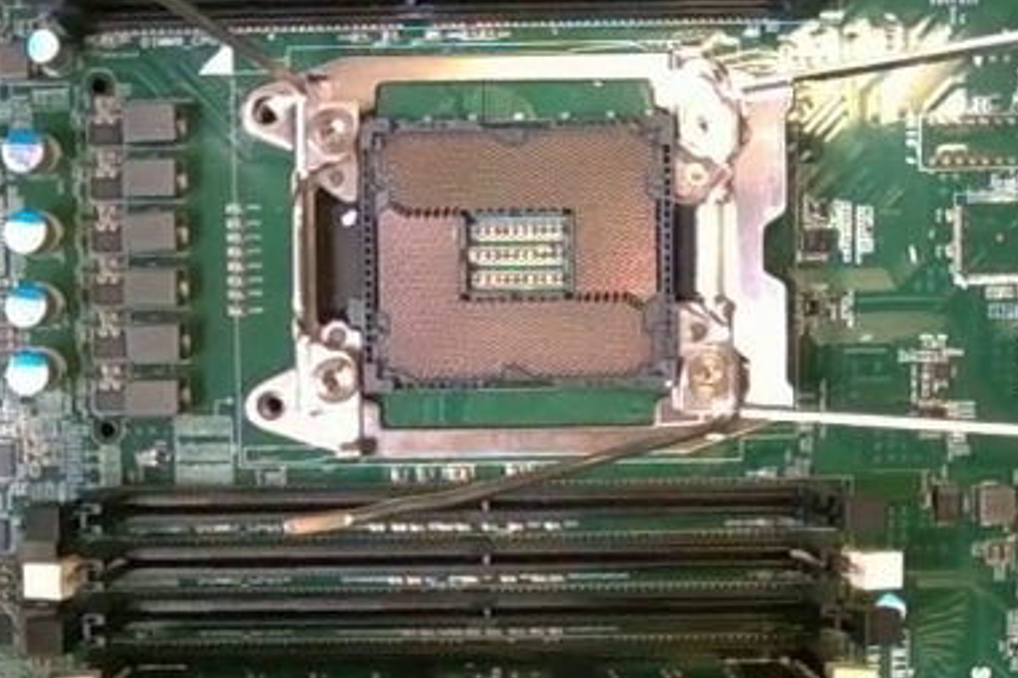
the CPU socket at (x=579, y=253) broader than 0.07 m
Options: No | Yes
Yes
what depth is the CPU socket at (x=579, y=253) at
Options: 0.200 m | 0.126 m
0.200 m
